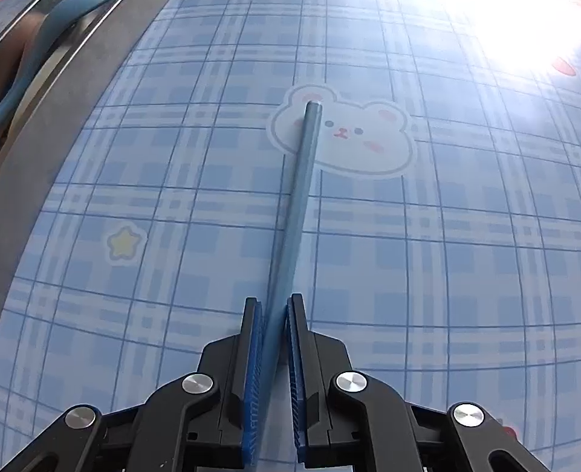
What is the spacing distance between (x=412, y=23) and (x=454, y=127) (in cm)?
9.2

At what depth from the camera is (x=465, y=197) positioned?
5.87 inches

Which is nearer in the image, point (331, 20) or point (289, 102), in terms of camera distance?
point (289, 102)

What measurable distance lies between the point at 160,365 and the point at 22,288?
7.6cm

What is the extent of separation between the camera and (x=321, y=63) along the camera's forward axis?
0.609 feet

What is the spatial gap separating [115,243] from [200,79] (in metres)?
0.098

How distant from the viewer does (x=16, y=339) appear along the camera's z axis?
123mm

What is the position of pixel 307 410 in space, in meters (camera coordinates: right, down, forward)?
(0.004, 0.038, 0.075)

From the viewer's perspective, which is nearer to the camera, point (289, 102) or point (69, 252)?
point (69, 252)

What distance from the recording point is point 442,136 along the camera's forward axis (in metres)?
0.163

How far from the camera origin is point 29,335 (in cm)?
12.4

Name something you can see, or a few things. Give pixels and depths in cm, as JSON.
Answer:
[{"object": "tray", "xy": [60, 125], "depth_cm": 14.8}, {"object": "blue plaid mat", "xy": [459, 246], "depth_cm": 14.0}]

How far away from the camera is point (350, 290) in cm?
13.3

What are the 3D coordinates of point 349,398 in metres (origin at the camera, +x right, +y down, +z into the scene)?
(0.013, 0.035, 0.075)

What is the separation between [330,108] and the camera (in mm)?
171

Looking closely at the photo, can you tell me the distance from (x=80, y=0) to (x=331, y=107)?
0.164 m

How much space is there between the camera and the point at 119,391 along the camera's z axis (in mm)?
117
